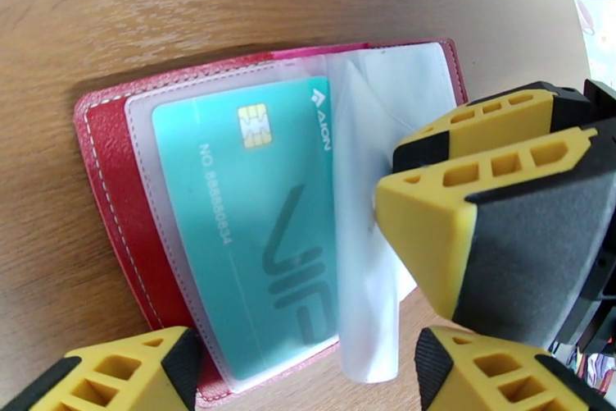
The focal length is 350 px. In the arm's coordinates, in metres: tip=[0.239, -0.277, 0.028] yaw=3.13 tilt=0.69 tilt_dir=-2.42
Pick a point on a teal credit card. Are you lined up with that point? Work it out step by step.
Teal credit card: at (246, 153)
Where the gripper would land, going straight down: (294, 319)
Offset right in the picture ≈ -0.015 m
Offset up in the picture ≈ 0.052 m
Picture right, in the arm's axes = (cos(yaw), sin(yaw)) = (cos(3.13), sin(3.13)) = (-1.000, 0.012)
Picture up, in the arm's axes = (-sin(yaw), cos(yaw)) = (-0.012, -1.000)
Move = offset right · picture right + offset up · picture up = -0.015 · (-1.000, 0.012) + 0.052 · (-0.012, -1.000) = (0.014, -0.052) m
Target = tip + move = (0.239, -0.277) + (0.014, -0.052) = (0.253, -0.329) m
Distance to move = √(0.014² + (-0.052)²) = 0.054 m
Lined up (within 0.02 m)? 0.054 ≥ 0.02, so no
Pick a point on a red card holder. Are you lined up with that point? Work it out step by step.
Red card holder: at (101, 121)
Where the gripper would land, going straight down: (294, 319)
Offset right in the picture ≈ -0.055 m
Offset up in the picture ≈ 0.060 m
Picture right, in the arm's axes = (cos(yaw), sin(yaw)) = (cos(3.13), sin(3.13)) = (-1.000, 0.012)
Picture up, in the arm's axes = (-sin(yaw), cos(yaw)) = (-0.012, -1.000)
Move = offset right · picture right + offset up · picture up = -0.055 · (-1.000, 0.012) + 0.060 · (-0.012, -1.000) = (0.054, -0.061) m
Target = tip + move = (0.239, -0.277) + (0.054, -0.061) = (0.293, -0.338) m
Distance to move = √(0.054² + (-0.061)²) = 0.081 m
Lined up (within 0.02 m)? 0.081 ≥ 0.02, so no
